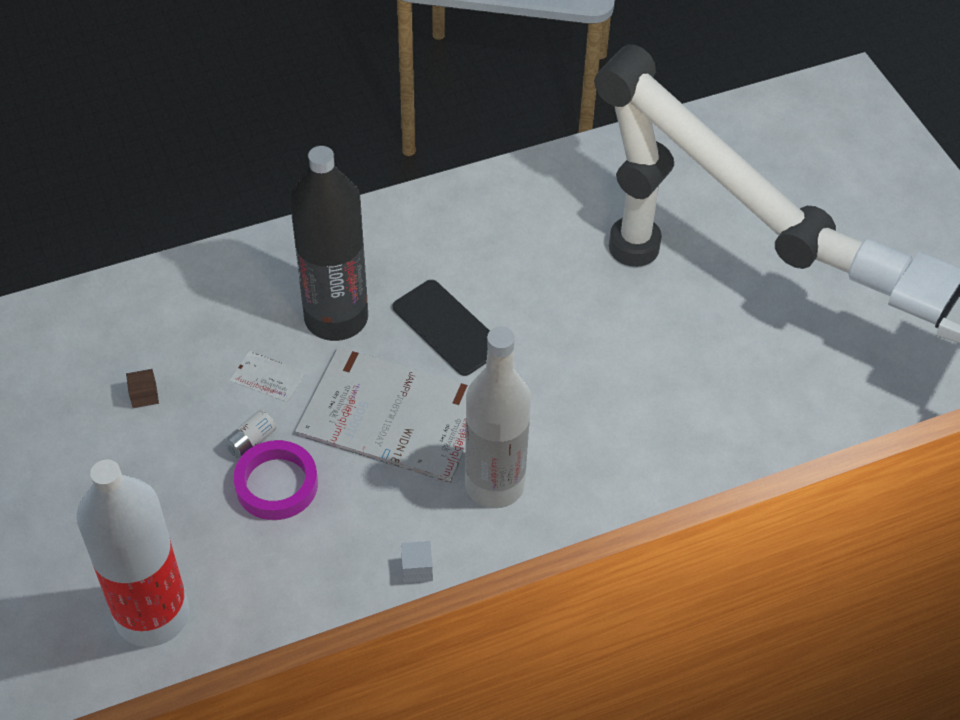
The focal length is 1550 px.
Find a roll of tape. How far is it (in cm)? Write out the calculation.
Position in the image: (269, 454)
Endpoints: (234, 480), (317, 480)
Apparent span = 317 - 234 = 83 px
Real span ≈ 10.3 cm
Distance from the camera = focal length × real span / apparent span = 1550 × 10.3 / 83 = 192.3 cm
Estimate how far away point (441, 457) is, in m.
1.970
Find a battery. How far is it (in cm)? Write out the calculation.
Position in the image: (250, 433)
Endpoints: (230, 450), (270, 417)
Apparent span = √((270 - 230)² + (450 - 417)²) = 52 px
Real span ≈ 6.6 cm
Distance from the camera = focal length × real span / apparent span = 1550 × 6.6 / 52 = 196.7 cm
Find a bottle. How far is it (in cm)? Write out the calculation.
Position in the image: (329, 249)
Endpoints: (295, 245), (363, 241)
Apparent span = √((363 - 295)² + (245 - 241)²) = 68 px
Real span ≈ 8.5 cm
Distance from the camera = focal length × real span / apparent span = 1550 × 8.5 / 68 = 193.8 cm
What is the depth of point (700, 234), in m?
2.215
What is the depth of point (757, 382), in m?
2.061
